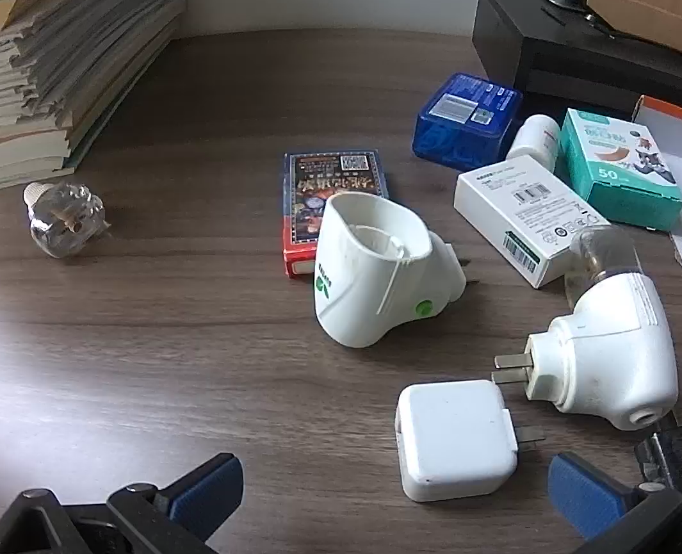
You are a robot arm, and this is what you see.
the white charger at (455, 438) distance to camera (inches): 6.3
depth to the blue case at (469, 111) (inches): 12.0
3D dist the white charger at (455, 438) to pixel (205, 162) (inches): 10.0
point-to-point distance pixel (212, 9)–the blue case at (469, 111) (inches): 14.8
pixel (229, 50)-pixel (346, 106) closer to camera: pixel (346, 106)
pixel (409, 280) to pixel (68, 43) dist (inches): 12.6
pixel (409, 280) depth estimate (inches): 7.2
